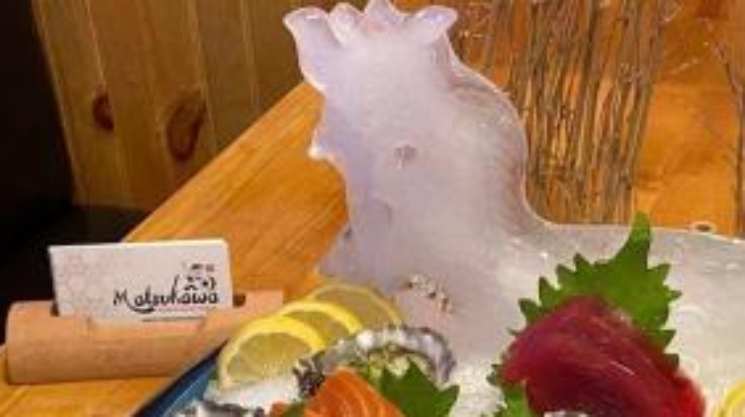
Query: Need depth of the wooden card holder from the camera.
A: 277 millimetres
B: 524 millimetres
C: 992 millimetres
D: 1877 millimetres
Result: C: 992 millimetres
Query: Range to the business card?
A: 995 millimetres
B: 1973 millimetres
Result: A: 995 millimetres
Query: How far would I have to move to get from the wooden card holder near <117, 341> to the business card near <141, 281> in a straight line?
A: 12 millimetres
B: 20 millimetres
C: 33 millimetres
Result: C: 33 millimetres
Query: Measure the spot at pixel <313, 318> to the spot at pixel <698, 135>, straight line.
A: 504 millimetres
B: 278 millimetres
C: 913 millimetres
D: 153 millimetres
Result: A: 504 millimetres
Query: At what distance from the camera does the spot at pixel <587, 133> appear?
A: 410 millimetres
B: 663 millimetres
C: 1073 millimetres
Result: C: 1073 millimetres
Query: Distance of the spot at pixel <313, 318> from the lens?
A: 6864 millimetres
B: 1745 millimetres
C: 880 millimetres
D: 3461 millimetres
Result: C: 880 millimetres
